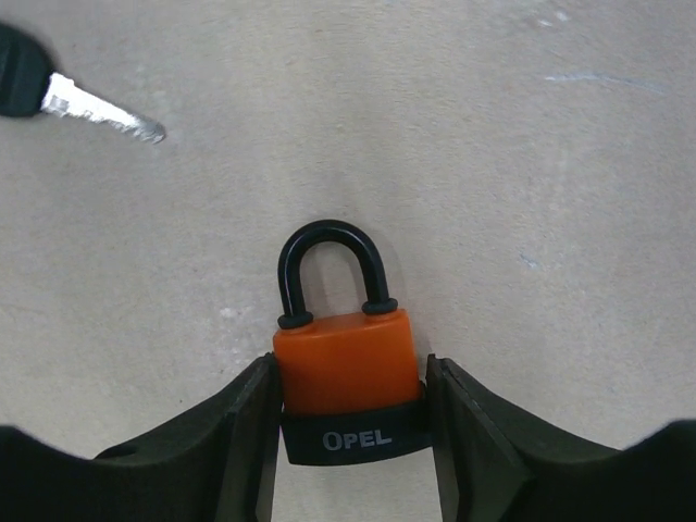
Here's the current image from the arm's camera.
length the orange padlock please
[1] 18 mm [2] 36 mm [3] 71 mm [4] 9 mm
3
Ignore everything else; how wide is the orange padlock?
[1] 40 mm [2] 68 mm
1
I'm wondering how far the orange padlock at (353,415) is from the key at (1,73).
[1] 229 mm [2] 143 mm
2
